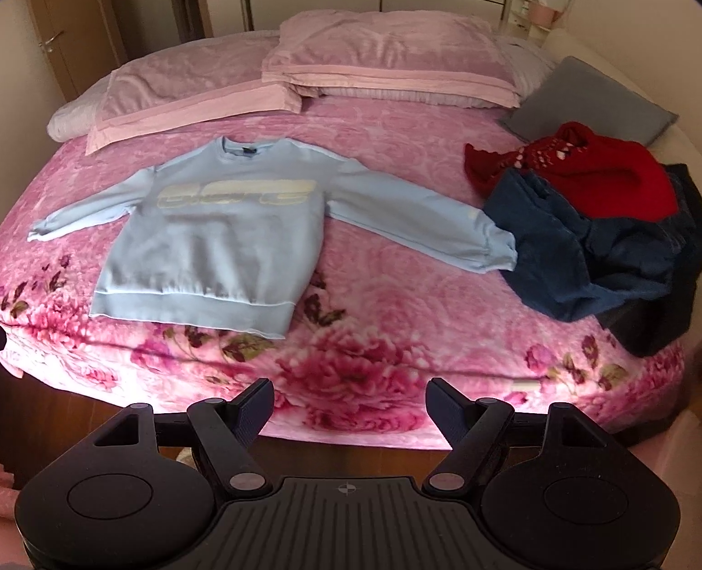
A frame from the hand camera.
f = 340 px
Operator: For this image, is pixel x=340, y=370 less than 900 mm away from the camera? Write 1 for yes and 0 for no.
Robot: 1
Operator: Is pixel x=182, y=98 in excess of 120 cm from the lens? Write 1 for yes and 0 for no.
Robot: 0
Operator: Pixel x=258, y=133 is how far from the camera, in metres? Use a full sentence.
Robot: Pixel x=258, y=133 is at a depth of 0.845 m.
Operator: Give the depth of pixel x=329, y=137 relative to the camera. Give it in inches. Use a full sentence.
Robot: The camera is separated from pixel x=329, y=137 by 32.5 in.
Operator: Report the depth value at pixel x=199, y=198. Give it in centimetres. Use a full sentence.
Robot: Looking through the camera, pixel x=199, y=198 is about 69.3 cm away.
